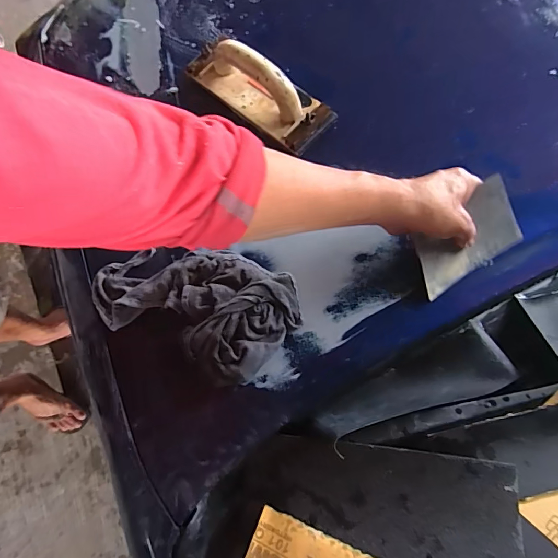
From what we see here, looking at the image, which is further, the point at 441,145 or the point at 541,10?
the point at 541,10

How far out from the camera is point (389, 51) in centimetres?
59.7

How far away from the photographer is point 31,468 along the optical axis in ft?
5.35

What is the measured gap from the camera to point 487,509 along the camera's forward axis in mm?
399

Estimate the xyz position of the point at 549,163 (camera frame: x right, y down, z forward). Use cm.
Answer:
(36.5, -15.6, 54.2)

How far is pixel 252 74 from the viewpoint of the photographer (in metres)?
0.52

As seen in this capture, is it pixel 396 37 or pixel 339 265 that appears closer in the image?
pixel 339 265

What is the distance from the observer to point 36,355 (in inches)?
67.69

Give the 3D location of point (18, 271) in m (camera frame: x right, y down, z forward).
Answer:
(-1.153, -0.031, 1.778)

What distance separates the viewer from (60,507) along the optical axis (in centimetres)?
161.1

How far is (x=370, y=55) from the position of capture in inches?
23.52

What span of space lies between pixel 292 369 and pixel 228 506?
0.17 m

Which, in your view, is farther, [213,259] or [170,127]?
[213,259]

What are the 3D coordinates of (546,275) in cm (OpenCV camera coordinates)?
(34.8, -0.4, 52.4)

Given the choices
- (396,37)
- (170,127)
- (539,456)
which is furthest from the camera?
(396,37)

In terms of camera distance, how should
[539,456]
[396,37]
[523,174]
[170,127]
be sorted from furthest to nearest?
[396,37], [523,174], [539,456], [170,127]

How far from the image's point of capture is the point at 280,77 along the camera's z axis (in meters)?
0.51

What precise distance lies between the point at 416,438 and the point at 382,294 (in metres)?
0.16

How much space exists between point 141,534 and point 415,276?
436 millimetres

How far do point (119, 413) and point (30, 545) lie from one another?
1.62m

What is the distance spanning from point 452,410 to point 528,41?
22.34 inches

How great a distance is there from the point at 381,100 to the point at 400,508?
52.2 cm

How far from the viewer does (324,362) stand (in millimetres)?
471
